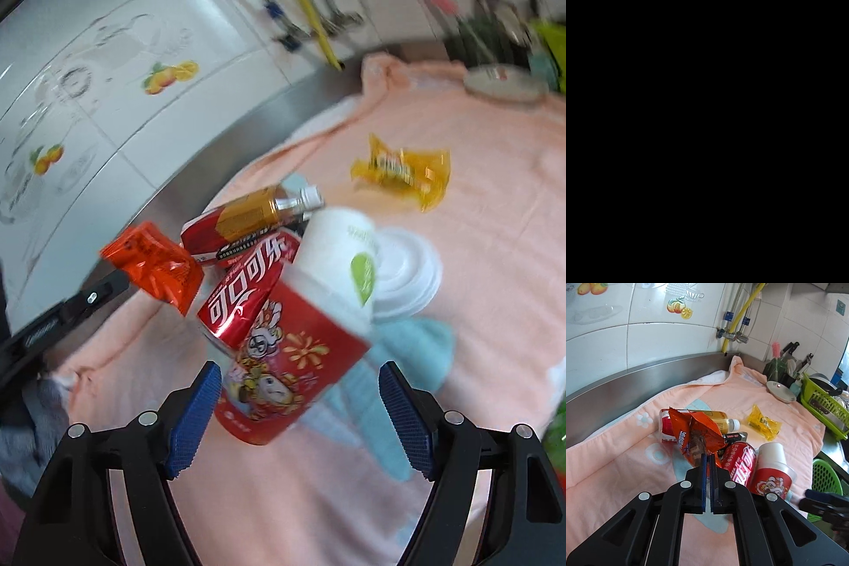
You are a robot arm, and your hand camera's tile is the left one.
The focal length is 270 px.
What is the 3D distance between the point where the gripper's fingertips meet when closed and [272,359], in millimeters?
28

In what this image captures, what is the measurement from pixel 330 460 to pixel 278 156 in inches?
17.36

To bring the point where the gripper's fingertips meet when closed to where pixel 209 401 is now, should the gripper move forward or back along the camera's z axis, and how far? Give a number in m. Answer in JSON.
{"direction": "back", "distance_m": 0.029}

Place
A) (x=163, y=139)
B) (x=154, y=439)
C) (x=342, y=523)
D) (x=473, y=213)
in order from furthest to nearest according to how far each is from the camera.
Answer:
(x=163, y=139)
(x=473, y=213)
(x=342, y=523)
(x=154, y=439)

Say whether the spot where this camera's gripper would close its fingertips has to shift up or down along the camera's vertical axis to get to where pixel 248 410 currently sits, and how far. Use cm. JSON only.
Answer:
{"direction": "down", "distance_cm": 3.7}

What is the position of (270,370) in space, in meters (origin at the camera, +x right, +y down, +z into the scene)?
(-0.008, 0.051, 0.151)

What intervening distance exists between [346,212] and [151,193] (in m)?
0.374

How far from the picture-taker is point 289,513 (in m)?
0.141

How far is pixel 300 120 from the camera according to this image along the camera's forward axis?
44.6 centimetres

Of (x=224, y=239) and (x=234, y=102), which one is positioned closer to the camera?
(x=224, y=239)

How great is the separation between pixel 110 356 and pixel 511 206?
60.0 cm

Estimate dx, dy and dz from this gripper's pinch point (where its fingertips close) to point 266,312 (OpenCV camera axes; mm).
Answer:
(-18, -25, 39)

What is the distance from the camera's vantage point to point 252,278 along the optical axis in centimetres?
21.4

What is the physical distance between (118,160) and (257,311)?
371mm

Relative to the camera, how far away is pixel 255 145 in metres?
0.434

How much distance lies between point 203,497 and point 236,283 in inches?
7.90

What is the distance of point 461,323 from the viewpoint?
0.528 feet

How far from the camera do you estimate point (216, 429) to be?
218 millimetres

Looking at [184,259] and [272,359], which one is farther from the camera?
[184,259]

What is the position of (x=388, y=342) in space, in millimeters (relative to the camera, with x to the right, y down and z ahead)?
(79, 44, 186)

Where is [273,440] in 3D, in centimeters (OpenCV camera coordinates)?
(-0.8, 12.4, 18.6)

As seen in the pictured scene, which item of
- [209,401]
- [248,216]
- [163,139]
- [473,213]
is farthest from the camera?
[163,139]

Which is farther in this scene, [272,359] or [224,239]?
[224,239]

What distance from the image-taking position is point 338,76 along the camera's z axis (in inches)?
16.86

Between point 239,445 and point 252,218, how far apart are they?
0.228m

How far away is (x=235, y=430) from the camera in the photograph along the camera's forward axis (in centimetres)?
15.7

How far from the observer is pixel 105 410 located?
0.326 meters
